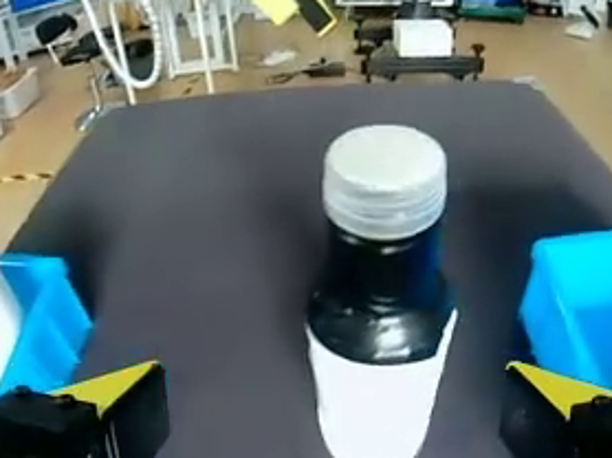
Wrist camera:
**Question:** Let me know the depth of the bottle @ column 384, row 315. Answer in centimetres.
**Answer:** About 17 centimetres from the camera.

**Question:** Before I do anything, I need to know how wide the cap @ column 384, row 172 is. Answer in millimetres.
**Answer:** About 38 millimetres.

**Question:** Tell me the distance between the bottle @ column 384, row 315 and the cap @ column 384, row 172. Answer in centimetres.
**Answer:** 6 centimetres or so.

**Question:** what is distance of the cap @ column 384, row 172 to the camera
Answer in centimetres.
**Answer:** The camera is 14 centimetres from the cap @ column 384, row 172.

